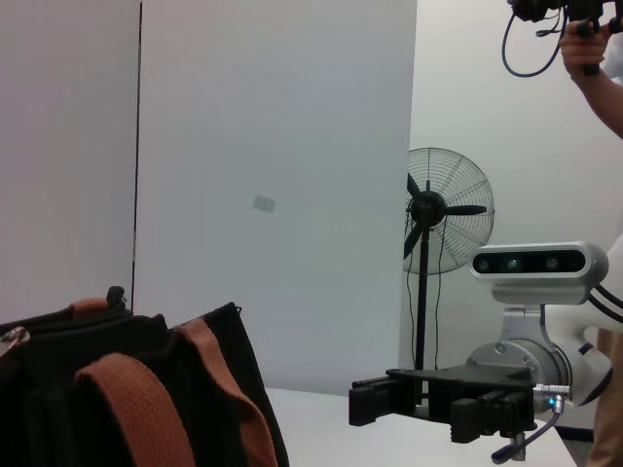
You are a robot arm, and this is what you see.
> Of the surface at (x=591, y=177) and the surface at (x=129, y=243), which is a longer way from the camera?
the surface at (x=591, y=177)
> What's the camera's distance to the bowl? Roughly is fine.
bowl not visible
